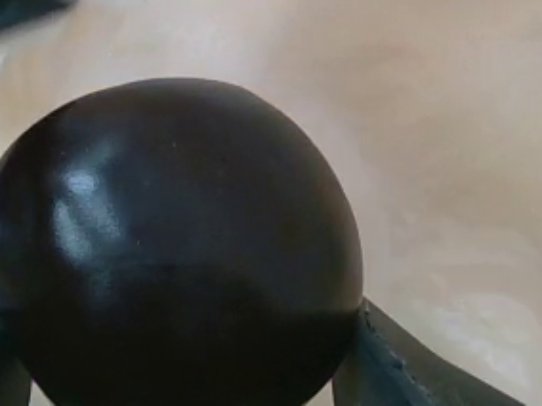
How far is the point at (310,250) from me, looking through this camera? Reply in plain English.
Answer:
In camera coordinates, the point at (310,250) has a depth of 11.9 centimetres.
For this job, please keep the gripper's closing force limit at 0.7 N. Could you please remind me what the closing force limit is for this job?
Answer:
The closing force limit is 0.7 N.
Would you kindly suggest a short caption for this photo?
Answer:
Close-up from a gripper camera
Give me the range from the camera to the glossy dark round fruit seen at (170,237). Reply in plain English.
Answer:
The distance from the camera to the glossy dark round fruit seen at (170,237) is 11.0 centimetres.
If you measured straight from the glossy dark round fruit seen at (170,237) to the point at (394,326) with a ruler, what would you get? Reply in plain English.
Answer:
In the real scene, the glossy dark round fruit seen at (170,237) and the point at (394,326) are separated by 4.0 centimetres, point to point.
The point at (224,14) vs the point at (527,113), which is nearer the lens? Reply in plain English.
Answer:
Between the point at (224,14) and the point at (527,113), the lens is nearest to the point at (527,113).
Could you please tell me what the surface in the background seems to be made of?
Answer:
I can't tell for certain, but it looks like a smooth, slightly shiny sheet, perhaps plastic or paper.
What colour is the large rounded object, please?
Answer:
It is a very dark brown, close to black.
